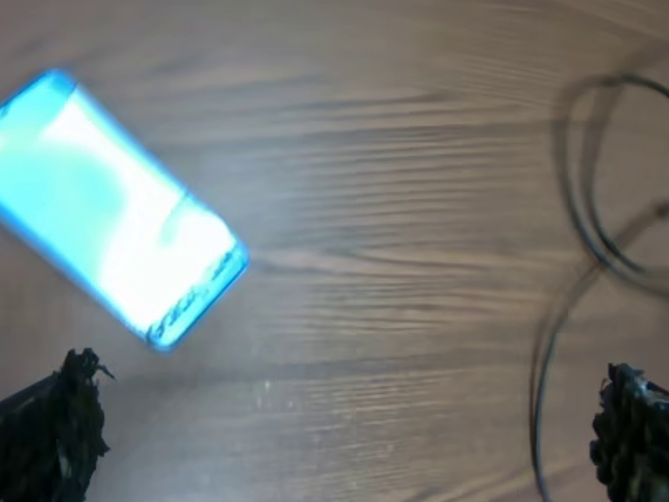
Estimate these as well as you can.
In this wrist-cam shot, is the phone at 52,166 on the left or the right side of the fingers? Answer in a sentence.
Pretty sure it's left.

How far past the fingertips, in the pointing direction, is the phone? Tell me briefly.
20.2 cm from the fingertips.

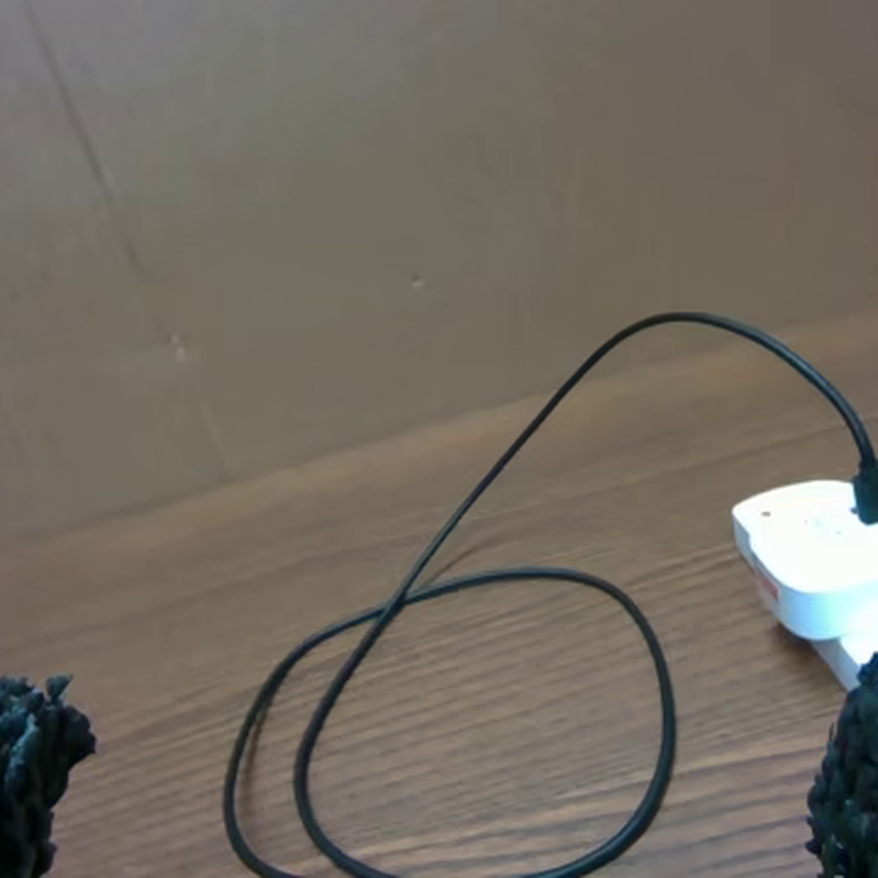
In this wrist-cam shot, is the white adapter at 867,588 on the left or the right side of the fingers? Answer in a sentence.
Pretty sure it's right.

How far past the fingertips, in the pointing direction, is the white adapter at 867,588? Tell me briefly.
16.6 cm from the fingertips.

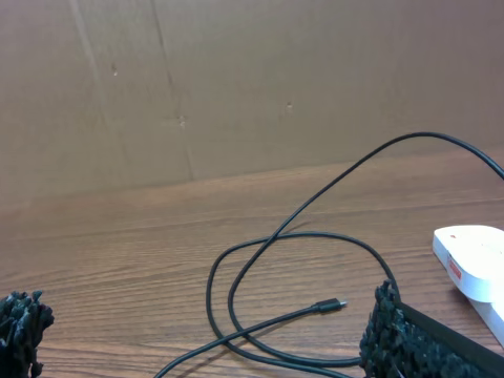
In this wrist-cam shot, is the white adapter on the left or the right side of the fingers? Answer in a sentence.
Pretty sure it's right.

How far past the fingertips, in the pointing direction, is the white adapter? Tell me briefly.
13.0 cm from the fingertips.

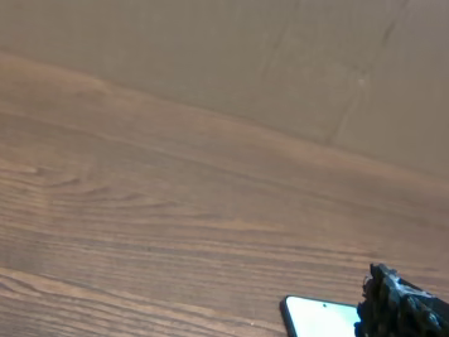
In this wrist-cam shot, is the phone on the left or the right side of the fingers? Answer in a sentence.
Pretty sure it's right.

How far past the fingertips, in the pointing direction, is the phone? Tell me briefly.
15.9 cm from the fingertips.

